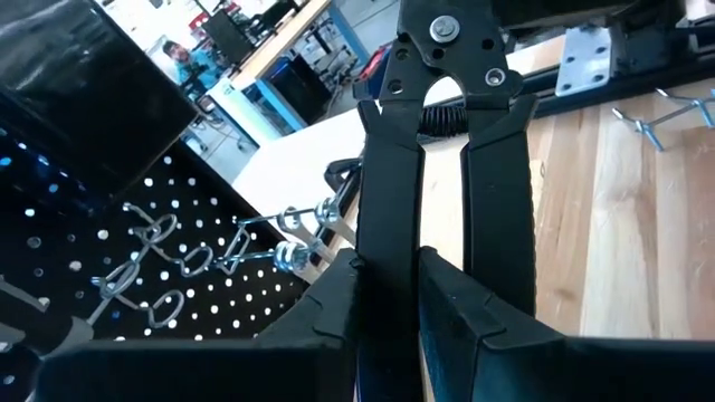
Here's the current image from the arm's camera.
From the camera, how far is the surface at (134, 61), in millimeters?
Estimated at 188 millimeters.
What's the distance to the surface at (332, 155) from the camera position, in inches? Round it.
It's 31 inches away.
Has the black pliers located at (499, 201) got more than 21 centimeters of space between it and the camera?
No
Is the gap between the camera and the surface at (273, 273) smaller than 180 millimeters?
No
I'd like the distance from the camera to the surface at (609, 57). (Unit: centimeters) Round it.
Close to 38 centimeters.
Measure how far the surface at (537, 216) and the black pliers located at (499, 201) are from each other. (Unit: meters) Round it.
approx 0.27 meters
